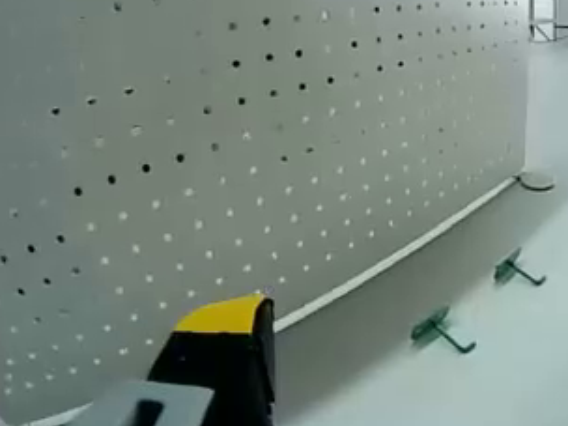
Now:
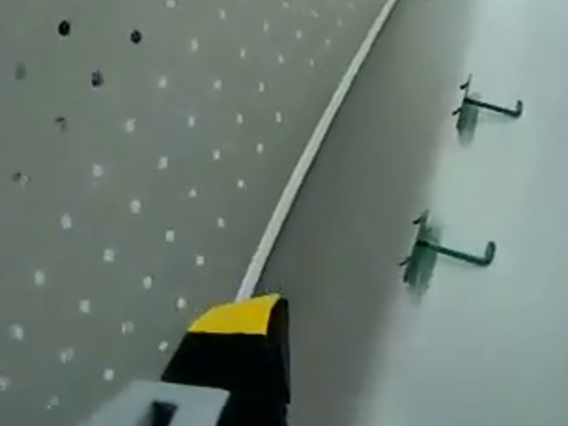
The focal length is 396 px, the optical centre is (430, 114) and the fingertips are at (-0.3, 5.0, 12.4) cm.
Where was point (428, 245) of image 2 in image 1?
[437, 327]
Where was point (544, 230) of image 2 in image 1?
[513, 351]
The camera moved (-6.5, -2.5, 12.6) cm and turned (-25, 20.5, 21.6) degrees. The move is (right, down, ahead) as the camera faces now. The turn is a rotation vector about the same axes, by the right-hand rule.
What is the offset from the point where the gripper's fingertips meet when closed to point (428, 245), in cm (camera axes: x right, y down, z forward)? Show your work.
In image 1: (437, 327)
Lens distortion: too large to triangulate
Depth ~ 20.8 cm
Right of the camera ~ -0.1 cm
Down from the camera ~ 7.1 cm
Offset = (right, down, depth) - fingertips = (-0.1, 7.1, 20.8) - (-0.3, 5.0, 12.4) = (0.2, 2.1, 8.4) cm
Between the fingers? no
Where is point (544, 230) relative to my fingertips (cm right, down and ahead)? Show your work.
In image 1: (513, 351)
Lens distortion: too large to triangulate
Depth ~ 20.8 cm
Right of the camera ~ 6.4 cm
Down from the camera ~ 6.5 cm
Offset = (right, down, depth) - fingertips = (6.4, 6.5, 20.8) - (-0.3, 5.0, 12.4) = (6.7, 1.5, 8.4) cm
Between the fingers? no
